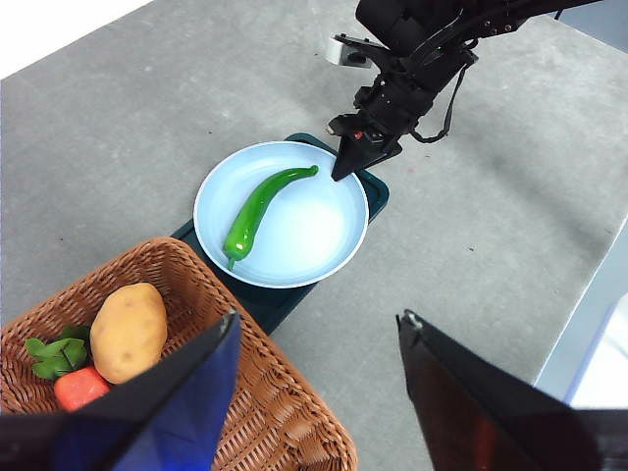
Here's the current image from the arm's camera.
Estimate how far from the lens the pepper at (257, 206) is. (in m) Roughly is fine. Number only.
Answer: 0.52
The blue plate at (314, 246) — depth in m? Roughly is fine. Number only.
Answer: 0.52
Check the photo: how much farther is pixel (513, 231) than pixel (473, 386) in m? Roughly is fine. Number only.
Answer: 0.46
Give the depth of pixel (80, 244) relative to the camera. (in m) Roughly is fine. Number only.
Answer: 0.50
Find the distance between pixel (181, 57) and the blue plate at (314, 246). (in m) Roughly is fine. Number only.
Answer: 0.38
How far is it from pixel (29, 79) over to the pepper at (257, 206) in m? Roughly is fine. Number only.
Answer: 0.40
